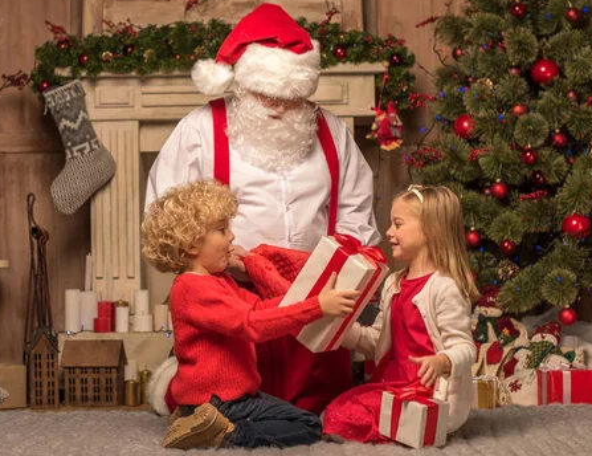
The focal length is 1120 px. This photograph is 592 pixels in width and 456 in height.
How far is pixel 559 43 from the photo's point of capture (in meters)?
4.82

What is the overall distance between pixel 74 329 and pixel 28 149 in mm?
1115

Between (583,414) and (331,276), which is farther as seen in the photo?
(583,414)

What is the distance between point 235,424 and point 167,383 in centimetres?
55

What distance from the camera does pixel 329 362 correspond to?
367 centimetres

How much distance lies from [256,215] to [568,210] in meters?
1.50

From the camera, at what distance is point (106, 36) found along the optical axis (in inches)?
205

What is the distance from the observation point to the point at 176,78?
17.3ft

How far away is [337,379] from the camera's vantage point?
3700 millimetres

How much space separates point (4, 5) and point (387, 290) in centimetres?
311

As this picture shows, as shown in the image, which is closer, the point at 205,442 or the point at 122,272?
the point at 205,442

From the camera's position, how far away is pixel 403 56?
5239 mm

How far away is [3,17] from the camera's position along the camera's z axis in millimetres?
5717

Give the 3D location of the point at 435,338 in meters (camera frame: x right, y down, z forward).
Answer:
(0.41, 0.33, 3.37)

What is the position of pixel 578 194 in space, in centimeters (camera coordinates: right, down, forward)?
(116, -14, 463)

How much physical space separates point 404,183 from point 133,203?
140 centimetres

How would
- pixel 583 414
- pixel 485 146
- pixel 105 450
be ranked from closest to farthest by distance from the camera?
pixel 105 450 < pixel 583 414 < pixel 485 146

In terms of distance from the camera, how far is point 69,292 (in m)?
5.11

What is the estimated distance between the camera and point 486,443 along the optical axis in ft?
10.6

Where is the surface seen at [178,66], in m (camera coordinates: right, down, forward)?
(-0.55, -0.75, 5.20)

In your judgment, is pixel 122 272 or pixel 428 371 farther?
pixel 122 272

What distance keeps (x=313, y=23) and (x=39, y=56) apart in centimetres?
130

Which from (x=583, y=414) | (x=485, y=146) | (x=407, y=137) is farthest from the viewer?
(x=407, y=137)
